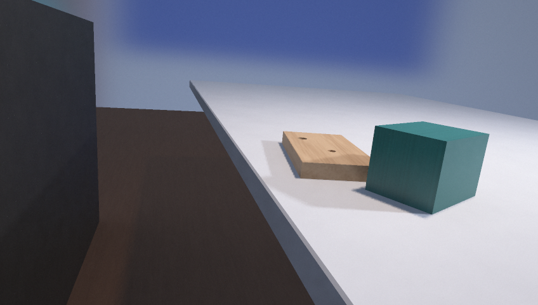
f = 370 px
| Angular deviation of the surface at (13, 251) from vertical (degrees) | 0 |
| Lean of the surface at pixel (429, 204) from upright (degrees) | 0 |
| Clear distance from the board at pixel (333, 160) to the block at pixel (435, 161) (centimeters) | 0.5 |
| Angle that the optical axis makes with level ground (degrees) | 14 |
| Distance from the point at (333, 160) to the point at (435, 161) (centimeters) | 10.8 |
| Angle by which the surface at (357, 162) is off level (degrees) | 1 |
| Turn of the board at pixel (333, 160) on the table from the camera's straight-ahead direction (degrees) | 6 |
